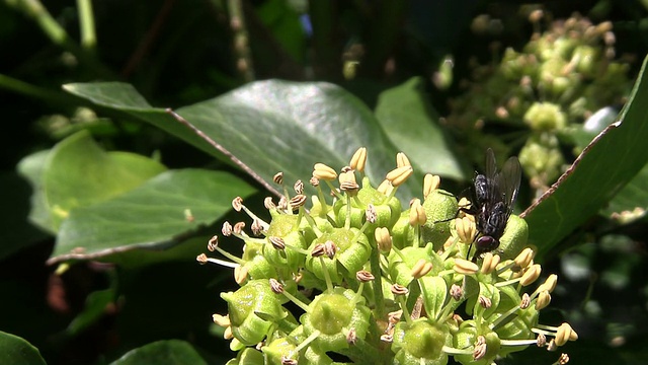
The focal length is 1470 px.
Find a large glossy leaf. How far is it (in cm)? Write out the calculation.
Pixel: (270, 126)
Opposite edges: (64, 86), (395, 150)
Span in the image = √((395 − 64)² + (150 − 86)²) = 337 px
Physical span ≈ 3.4 cm
Depth = focal length × physical span ÷ span in the image = 1470 × 3.4 ÷ 337 = 14.8 cm
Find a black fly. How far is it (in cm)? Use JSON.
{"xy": [493, 202], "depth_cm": 12.5}
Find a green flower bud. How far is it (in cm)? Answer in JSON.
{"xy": [335, 318], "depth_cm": 11.2}
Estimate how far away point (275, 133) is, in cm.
14.6
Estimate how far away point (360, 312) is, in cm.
11.3
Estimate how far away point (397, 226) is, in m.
0.119
